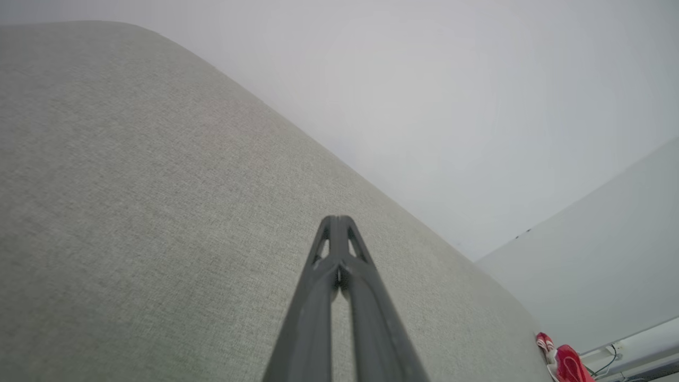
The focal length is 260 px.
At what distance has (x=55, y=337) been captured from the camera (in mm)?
108

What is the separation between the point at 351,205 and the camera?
326 millimetres
